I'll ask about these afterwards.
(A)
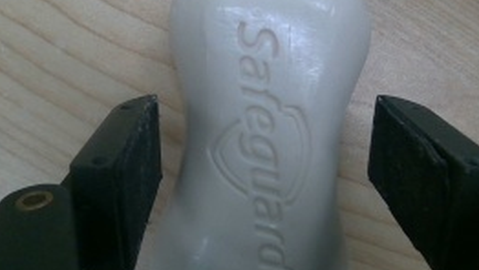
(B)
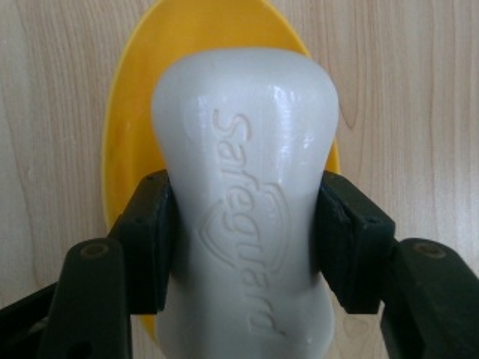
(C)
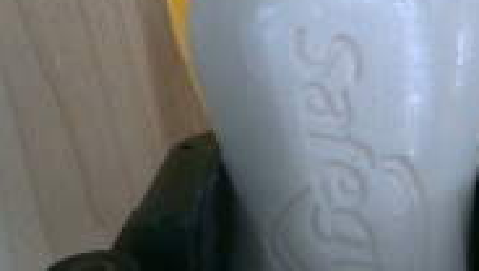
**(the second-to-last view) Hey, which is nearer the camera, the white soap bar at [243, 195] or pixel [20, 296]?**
The white soap bar at [243, 195].

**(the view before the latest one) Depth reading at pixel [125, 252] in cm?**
Approximately 7.0 centimeters.

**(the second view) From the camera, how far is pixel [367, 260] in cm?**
Approximately 7.4 centimeters.

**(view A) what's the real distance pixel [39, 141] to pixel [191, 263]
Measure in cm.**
Approximately 6.2 centimeters.

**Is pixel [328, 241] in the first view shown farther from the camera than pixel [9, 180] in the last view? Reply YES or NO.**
NO.

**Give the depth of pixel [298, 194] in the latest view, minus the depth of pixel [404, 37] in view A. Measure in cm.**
-4.3 centimeters.

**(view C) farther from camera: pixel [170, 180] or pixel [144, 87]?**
Pixel [144, 87].

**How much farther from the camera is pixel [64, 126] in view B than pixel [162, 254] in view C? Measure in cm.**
6.9 centimeters.

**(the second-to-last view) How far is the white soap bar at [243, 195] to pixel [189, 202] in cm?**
Approximately 1.4 centimeters.

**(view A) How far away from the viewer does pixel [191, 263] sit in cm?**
Approximately 9.0 centimeters.

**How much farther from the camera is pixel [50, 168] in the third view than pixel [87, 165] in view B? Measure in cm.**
4.0 centimeters.

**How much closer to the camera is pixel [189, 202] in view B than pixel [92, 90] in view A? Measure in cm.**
3.7 centimeters.

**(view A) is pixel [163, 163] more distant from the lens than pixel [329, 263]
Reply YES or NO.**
YES.

